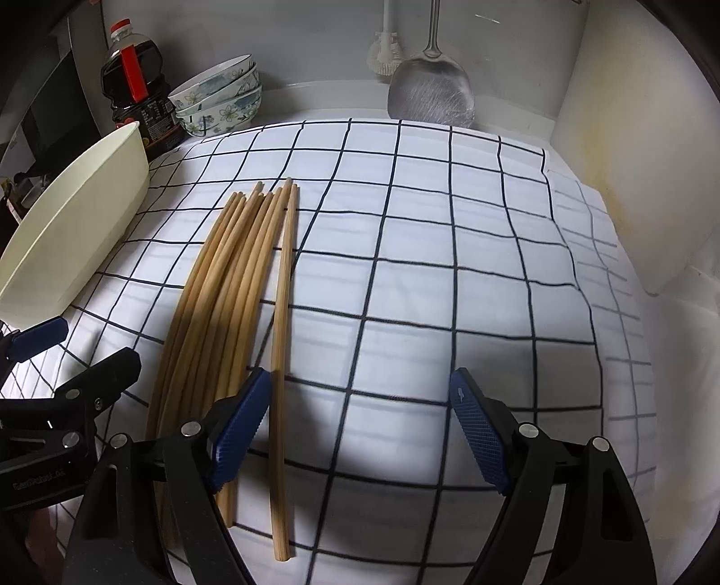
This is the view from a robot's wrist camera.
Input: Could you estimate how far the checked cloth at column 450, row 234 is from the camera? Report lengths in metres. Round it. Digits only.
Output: 0.17
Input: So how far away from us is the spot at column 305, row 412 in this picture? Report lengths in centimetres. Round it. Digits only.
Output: 12
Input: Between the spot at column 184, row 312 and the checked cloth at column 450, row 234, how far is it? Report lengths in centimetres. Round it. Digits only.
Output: 17
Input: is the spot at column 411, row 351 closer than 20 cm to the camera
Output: yes
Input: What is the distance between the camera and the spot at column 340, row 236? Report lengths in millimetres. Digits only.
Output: 172
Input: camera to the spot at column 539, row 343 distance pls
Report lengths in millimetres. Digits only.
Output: 128
